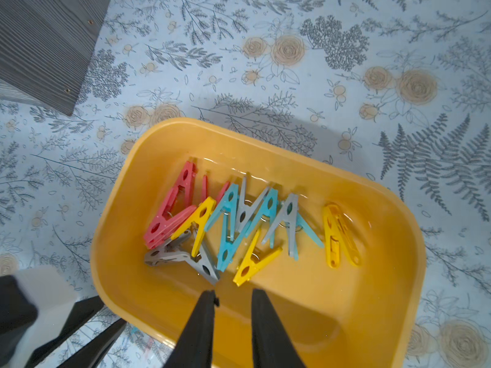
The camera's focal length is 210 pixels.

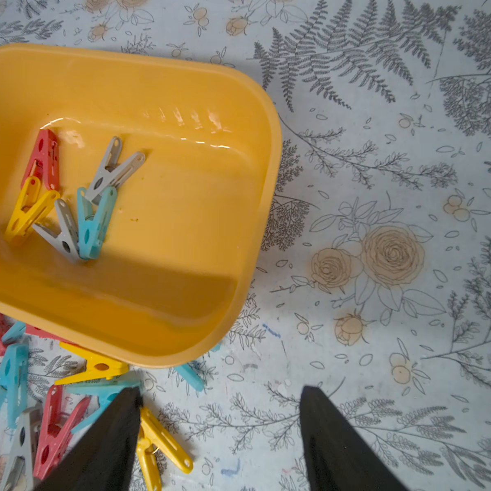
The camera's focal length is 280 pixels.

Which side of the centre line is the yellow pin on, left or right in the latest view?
left
